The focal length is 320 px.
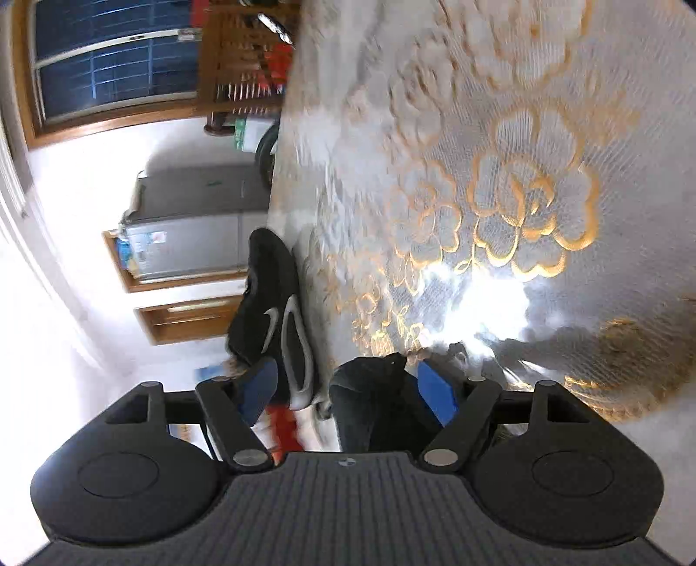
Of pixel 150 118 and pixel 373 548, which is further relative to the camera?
pixel 150 118

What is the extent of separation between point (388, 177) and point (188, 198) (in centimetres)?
198.2

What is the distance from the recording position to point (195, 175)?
2.005 m

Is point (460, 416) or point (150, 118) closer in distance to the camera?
point (460, 416)

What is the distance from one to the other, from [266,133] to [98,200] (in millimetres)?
1653

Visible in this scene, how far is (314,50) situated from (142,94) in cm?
207.4

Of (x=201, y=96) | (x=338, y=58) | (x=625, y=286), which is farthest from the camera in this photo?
(x=201, y=96)

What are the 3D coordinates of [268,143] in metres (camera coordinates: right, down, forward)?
(-0.374, -0.655, 1.372)

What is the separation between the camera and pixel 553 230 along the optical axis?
0.135 metres

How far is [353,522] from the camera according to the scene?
0.041 meters

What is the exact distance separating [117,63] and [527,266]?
2.493 m

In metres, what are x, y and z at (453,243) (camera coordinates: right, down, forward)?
(0.068, -0.027, 0.207)

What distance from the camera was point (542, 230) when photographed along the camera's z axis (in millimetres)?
141

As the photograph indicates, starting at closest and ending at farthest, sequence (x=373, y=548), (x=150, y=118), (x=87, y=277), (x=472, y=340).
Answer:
1. (x=373, y=548)
2. (x=472, y=340)
3. (x=150, y=118)
4. (x=87, y=277)

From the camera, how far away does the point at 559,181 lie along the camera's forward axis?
127 mm

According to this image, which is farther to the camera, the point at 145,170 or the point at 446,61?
the point at 145,170

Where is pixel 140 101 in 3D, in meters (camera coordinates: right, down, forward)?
(-1.439, -1.263, 1.620)

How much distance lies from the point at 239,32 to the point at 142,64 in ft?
4.513

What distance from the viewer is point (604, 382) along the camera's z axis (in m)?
0.112

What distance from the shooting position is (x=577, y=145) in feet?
0.366

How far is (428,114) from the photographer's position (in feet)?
0.679

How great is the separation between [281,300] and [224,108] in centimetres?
78.1

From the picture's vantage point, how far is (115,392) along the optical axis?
3.124m
